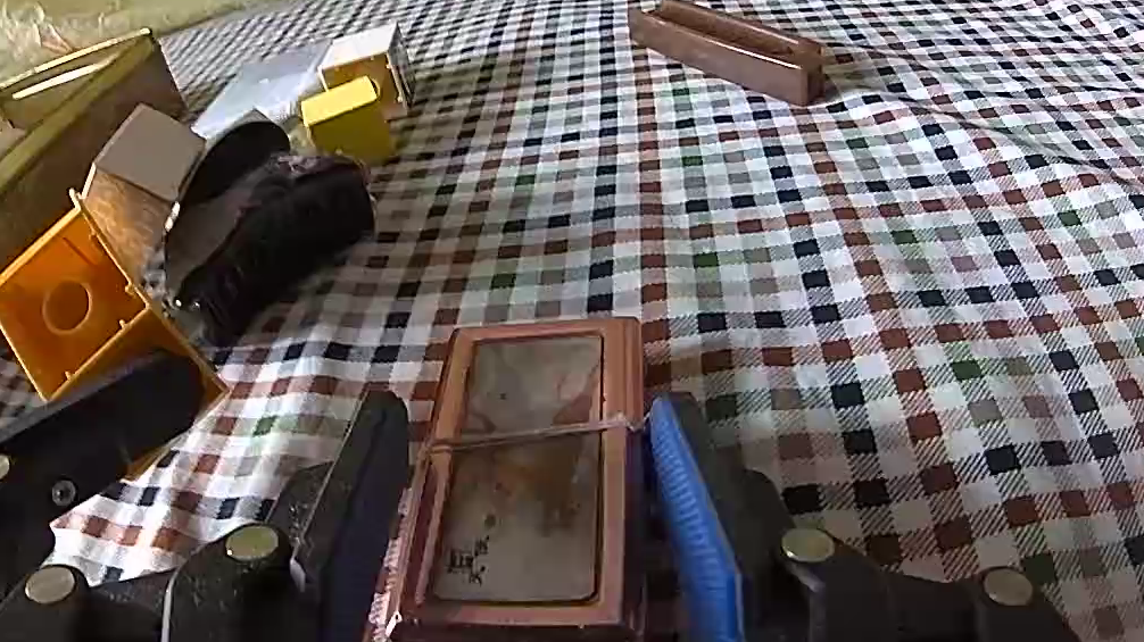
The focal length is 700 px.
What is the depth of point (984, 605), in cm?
6.0
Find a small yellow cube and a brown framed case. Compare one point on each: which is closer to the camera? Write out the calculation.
Small yellow cube: pixel (342, 121), depth ≈ 25.1 cm
Brown framed case: pixel (519, 572), depth ≈ 10.0 cm
Comparison: 10.0 < 25.1
Closer: brown framed case
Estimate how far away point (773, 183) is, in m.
0.197
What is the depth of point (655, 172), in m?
0.215
